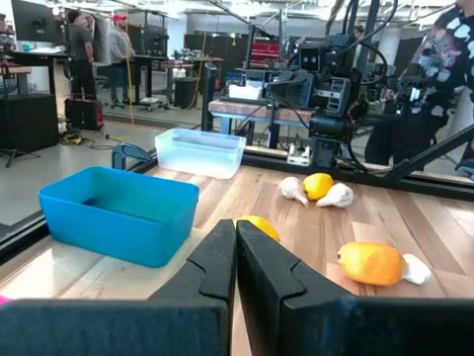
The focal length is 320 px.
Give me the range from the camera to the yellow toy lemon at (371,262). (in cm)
In camera coordinates, the yellow toy lemon at (371,262) has a depth of 35.8 centimetres.
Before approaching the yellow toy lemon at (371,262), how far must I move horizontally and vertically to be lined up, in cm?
Aiming the tool tip at the yellow toy lemon at (371,262) without moving forward requires 17.3 centimetres to the right and 15.3 centimetres down.
